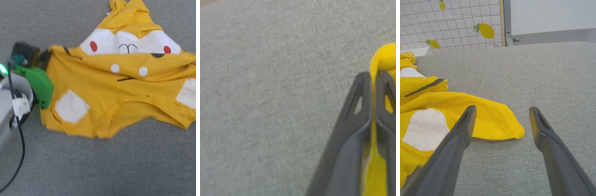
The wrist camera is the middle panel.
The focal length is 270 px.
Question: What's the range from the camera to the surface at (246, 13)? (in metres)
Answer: Around 0.244 m.

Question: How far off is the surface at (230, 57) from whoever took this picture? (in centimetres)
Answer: Around 22.0 cm.

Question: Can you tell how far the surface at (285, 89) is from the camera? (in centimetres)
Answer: Around 18.4 cm.

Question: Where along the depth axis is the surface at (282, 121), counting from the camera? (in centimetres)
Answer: Around 17.5 cm.

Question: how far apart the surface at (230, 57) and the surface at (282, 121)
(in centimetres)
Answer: Around 7.7 cm.

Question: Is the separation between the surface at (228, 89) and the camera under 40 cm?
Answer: Yes.

